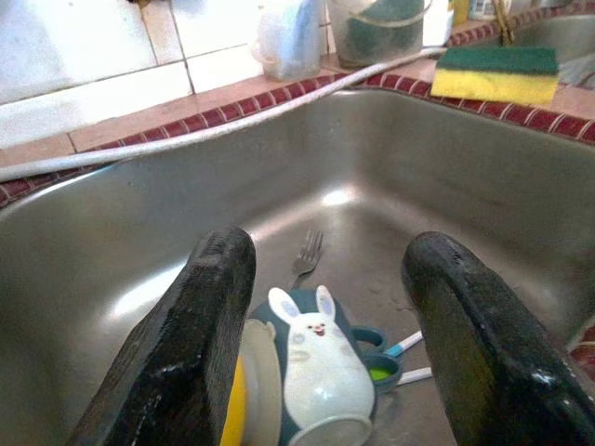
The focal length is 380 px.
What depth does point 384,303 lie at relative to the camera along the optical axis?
0.364m

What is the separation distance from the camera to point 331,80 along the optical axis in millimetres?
409

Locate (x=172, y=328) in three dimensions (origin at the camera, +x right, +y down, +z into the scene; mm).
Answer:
(-21, 18, 62)

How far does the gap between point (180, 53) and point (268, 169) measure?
0.149m

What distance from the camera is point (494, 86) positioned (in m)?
0.312

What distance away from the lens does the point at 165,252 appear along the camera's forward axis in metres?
0.367

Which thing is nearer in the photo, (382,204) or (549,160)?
(549,160)

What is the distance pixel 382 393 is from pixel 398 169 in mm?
237

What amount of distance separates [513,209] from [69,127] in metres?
0.415

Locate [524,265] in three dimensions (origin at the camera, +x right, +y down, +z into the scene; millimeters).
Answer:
(207, 41, 344)

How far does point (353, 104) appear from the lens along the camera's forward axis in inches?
16.11

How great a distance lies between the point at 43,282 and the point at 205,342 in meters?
0.283

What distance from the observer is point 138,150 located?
0.309 meters

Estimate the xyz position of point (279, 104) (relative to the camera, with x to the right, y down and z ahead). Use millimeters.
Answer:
(-22, -120, 387)

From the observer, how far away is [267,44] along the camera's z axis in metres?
0.391

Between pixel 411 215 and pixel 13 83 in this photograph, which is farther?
pixel 411 215

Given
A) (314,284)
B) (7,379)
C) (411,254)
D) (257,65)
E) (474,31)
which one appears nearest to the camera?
(411,254)

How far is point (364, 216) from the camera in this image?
0.455m

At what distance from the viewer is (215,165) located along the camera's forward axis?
360mm

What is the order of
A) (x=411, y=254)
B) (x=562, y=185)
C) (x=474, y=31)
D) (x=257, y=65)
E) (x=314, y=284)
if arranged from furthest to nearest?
(x=474, y=31)
(x=257, y=65)
(x=314, y=284)
(x=562, y=185)
(x=411, y=254)

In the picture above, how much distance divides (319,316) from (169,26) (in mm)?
314

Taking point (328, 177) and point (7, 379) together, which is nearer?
point (7, 379)

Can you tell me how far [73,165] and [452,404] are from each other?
1.018ft
